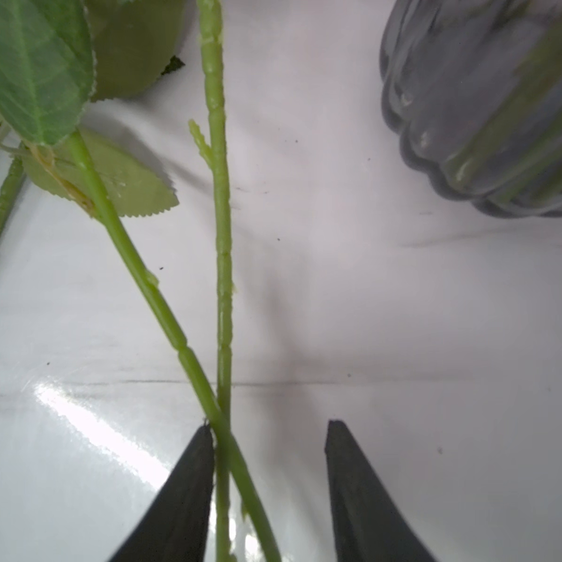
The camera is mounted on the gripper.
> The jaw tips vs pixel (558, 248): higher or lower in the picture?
Lower
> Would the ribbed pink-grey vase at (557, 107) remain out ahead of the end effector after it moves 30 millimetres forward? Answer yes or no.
No
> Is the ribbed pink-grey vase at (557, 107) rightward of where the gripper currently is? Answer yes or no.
Yes
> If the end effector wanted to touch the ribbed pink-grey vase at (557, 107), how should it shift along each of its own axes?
Right by 63 millimetres, up by 87 millimetres, forward by 15 millimetres
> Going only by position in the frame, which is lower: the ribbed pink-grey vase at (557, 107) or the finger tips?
The finger tips
